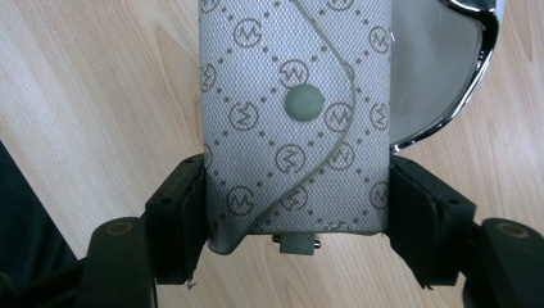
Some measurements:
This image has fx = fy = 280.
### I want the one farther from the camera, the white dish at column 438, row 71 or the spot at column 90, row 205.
spot at column 90, row 205

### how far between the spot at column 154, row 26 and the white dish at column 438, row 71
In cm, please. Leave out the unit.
18.0

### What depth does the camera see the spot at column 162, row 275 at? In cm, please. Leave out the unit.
7.1

